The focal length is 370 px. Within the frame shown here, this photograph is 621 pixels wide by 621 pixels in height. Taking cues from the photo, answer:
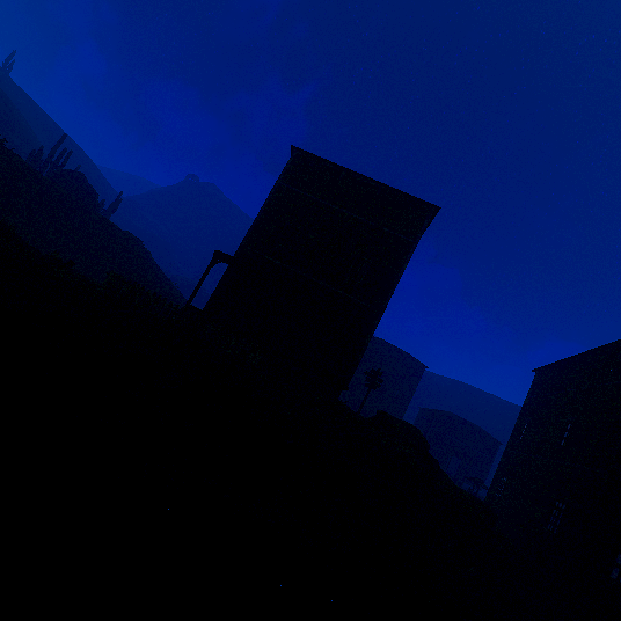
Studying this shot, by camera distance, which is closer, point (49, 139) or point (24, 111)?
point (24, 111)

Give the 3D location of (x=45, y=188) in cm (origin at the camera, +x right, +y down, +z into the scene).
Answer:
(-2038, -943, 2744)

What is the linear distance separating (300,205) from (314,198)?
82 centimetres

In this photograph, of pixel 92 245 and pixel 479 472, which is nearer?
pixel 92 245

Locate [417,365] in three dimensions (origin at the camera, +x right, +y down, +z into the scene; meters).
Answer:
(12.93, 6.65, 45.89)

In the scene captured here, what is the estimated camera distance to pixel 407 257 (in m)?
18.8

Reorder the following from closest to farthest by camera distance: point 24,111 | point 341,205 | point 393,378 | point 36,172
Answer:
point 341,205 → point 36,172 → point 393,378 → point 24,111

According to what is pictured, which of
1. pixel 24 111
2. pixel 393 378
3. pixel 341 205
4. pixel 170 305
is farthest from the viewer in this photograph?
pixel 24 111

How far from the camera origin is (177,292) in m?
41.0

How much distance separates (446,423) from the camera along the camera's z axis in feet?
153

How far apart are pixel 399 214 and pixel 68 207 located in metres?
26.4

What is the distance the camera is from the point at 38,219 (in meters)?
25.1

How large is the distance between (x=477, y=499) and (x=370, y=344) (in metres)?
29.1

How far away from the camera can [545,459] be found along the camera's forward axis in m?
20.2

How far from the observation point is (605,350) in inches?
762

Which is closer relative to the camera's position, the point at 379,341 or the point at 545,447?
the point at 545,447

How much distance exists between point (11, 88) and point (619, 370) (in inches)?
3773

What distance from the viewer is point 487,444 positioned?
1813 inches

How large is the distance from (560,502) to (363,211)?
53.2 feet

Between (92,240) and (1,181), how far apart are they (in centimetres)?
754

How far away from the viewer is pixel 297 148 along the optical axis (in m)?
20.0

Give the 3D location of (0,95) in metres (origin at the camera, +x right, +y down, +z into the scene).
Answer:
(-43.07, -29.89, 49.23)

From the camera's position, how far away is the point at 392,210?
19.4 m
